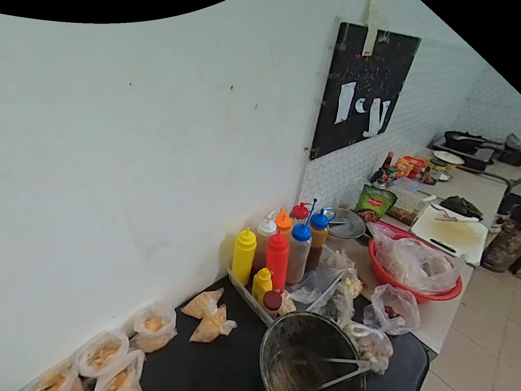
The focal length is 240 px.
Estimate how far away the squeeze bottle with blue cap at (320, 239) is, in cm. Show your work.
Endpoints: (328, 208), (306, 271)
True size ≈ 23.7 cm
Size in pixels = √((328 - 306)² + (271 - 208)²) = 67 px
Depth = focal length × true size / size in pixels = 240 × 23.7 / 67 = 84.9 cm
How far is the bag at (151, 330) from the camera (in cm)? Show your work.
Endpoints: (153, 302), (153, 352)
True size ≈ 13.5 cm
Size in pixels = 352 - 302 = 50 px
Depth = focal length × true size / size in pixels = 240 × 13.5 / 50 = 64.8 cm
